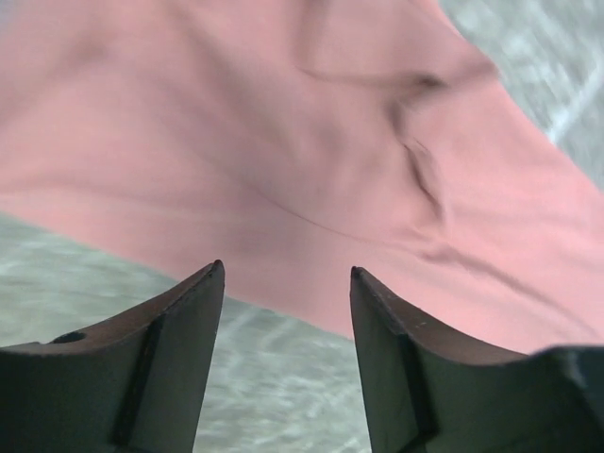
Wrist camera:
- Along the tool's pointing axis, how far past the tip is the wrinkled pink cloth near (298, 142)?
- Roughly 94 mm
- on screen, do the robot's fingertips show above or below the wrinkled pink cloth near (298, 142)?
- Below
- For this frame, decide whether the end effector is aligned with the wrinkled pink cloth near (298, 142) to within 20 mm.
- Yes
